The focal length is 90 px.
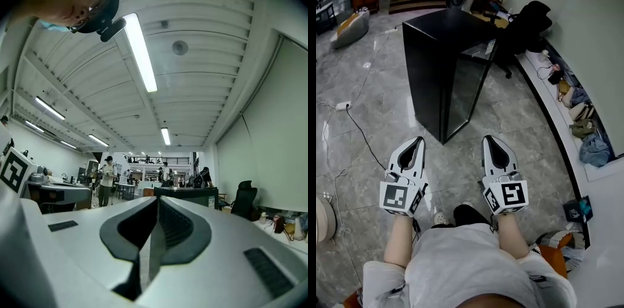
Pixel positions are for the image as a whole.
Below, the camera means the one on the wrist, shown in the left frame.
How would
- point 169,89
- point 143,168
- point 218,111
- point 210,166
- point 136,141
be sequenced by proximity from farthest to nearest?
point 143,168 > point 136,141 > point 210,166 > point 218,111 > point 169,89

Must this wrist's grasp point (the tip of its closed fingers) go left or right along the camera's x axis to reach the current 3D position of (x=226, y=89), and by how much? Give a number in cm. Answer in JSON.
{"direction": "right", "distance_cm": 152.7}

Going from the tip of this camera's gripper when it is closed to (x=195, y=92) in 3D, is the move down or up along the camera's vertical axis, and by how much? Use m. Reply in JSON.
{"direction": "up", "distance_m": 1.377}

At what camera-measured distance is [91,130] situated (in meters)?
3.470

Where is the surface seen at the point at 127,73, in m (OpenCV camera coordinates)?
(-0.523, -1.513, 1.354)

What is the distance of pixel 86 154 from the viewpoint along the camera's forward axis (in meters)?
5.027

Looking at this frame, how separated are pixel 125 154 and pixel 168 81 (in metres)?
4.026

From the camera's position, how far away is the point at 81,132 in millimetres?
3666

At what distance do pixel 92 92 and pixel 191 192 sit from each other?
275.2cm

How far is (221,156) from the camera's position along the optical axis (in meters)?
2.571

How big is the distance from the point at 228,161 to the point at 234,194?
0.937 m

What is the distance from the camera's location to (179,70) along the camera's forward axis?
122.1cm

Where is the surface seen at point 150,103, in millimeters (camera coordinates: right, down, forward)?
(-102, -1170, 1925)

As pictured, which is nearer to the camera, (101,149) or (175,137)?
(175,137)

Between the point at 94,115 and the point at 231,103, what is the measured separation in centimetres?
379.1

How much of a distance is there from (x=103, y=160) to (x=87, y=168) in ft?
5.408

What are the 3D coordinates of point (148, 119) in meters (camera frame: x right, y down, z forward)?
(-0.183, -1.043, 2.682)

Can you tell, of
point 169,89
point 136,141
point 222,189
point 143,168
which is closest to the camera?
point 169,89

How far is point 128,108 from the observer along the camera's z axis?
2.255m

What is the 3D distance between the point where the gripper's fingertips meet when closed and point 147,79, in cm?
158.4

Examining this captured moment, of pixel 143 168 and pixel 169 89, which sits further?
pixel 143 168

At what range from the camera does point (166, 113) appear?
234.9 cm

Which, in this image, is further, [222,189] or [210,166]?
[210,166]

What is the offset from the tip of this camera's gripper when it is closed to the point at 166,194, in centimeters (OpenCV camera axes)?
(7.5, 20.5, 44.0)

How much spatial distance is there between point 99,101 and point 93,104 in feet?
0.887

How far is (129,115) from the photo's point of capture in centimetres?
255.1

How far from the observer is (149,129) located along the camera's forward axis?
3.191 m
